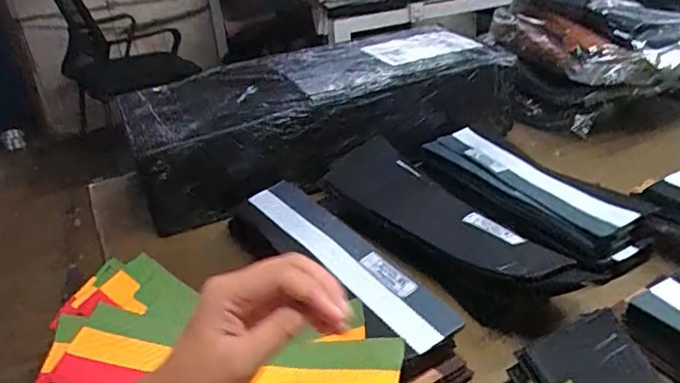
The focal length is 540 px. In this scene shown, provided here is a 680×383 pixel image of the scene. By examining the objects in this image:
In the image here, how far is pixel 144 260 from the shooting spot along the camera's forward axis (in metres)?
0.57

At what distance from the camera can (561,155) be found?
0.80 metres

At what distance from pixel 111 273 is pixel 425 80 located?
0.43m

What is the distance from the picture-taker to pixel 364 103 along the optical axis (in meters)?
0.67

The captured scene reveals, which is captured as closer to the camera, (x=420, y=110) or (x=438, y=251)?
(x=438, y=251)

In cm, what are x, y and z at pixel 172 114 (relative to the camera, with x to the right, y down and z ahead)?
(-21.2, -9.7, 68.5)

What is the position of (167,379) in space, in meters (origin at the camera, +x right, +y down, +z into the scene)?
(-0.094, 0.102, 0.294)

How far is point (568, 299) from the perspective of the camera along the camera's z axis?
0.49 metres

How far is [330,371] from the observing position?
406 millimetres

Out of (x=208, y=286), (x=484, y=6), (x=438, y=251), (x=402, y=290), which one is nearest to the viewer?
(x=208, y=286)

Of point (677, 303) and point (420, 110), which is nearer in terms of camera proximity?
point (677, 303)

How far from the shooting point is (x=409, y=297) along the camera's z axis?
451 mm

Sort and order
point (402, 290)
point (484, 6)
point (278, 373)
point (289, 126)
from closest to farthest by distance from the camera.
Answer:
point (278, 373) < point (402, 290) < point (289, 126) < point (484, 6)

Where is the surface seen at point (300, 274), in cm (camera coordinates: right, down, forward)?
(-2.2, 4.6, 30.2)

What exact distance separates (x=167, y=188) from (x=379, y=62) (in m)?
0.32

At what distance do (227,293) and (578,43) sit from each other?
2.023ft

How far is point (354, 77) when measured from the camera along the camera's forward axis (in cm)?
69.7

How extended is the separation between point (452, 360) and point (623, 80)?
0.47m

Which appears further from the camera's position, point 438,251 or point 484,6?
point 484,6

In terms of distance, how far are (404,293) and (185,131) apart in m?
0.33

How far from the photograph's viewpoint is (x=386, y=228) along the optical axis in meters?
0.58

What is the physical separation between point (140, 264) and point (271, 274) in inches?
12.21

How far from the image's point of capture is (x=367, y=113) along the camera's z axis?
678mm
